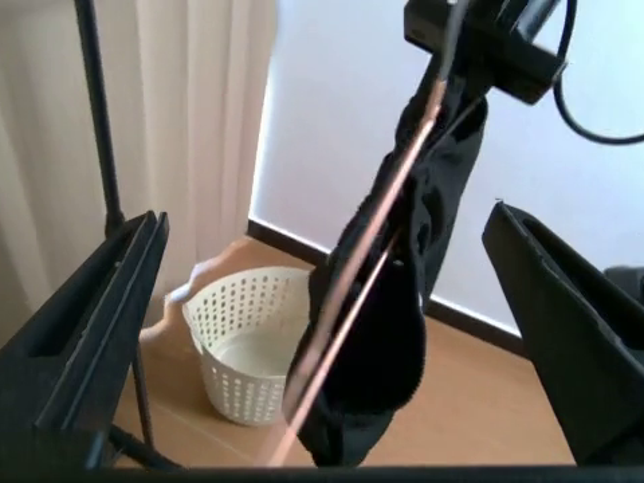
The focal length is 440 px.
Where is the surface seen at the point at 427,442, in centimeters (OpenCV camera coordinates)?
(31.9, 61.3, 135.3)

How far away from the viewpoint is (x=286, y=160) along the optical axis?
63.64 inches

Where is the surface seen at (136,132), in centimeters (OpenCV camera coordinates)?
(-42.9, -25.3, 97.3)

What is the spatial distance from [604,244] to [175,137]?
129.3 cm

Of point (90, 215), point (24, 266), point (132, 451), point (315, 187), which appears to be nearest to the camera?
point (24, 266)

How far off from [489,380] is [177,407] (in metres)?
1.067

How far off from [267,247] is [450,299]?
2.507ft

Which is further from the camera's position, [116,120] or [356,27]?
[356,27]

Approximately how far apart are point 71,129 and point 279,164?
2.951 ft

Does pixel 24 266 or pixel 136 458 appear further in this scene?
pixel 136 458

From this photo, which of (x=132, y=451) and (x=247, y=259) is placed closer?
(x=132, y=451)

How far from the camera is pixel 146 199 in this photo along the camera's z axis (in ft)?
3.667

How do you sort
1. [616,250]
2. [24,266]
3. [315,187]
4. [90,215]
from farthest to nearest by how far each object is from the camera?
[315,187], [616,250], [90,215], [24,266]

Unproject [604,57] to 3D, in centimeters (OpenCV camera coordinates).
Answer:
(69.1, -45.4, 111.0)

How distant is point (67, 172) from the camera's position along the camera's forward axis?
32.93 inches

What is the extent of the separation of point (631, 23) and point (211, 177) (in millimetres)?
1173

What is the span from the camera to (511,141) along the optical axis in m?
1.312

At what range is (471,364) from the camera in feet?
5.350

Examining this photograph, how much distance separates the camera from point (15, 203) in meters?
0.764

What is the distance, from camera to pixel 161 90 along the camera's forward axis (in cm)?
99.5

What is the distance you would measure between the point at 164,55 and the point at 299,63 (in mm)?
547

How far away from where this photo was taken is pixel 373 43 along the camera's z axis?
4.202ft

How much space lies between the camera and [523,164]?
4.366 ft
